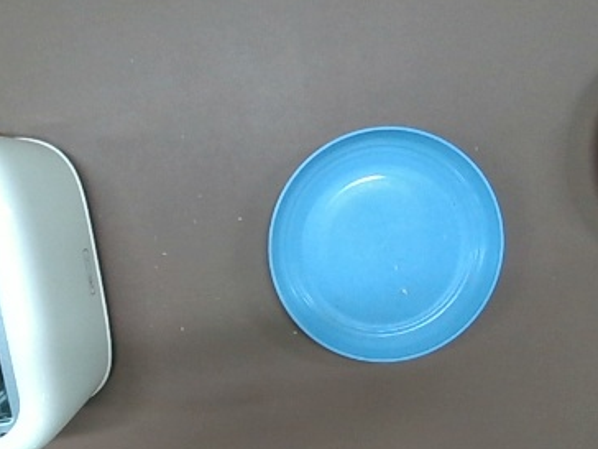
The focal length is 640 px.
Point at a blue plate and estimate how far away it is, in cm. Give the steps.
Location: (385, 250)
Edges: (386, 127), (386, 361)
Size in pixels = 361 - 127 = 234 px
Actual size ≈ 19.8 cm
Depth = focal length · actual size / size in pixels = 640 · 19.8 / 234 = 54.2 cm
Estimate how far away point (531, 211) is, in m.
0.556
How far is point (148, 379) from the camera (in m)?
0.577
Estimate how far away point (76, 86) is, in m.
0.537
